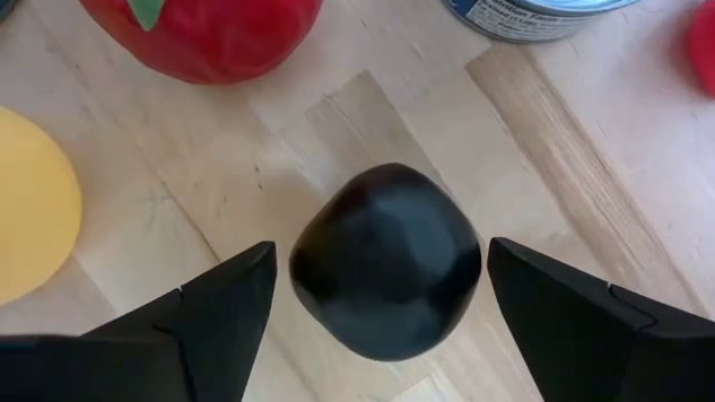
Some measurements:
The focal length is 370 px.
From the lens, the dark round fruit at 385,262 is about 9 centimeters away.
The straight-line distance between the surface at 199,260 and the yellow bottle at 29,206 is 5 centimeters.
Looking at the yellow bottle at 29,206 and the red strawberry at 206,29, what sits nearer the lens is the red strawberry.
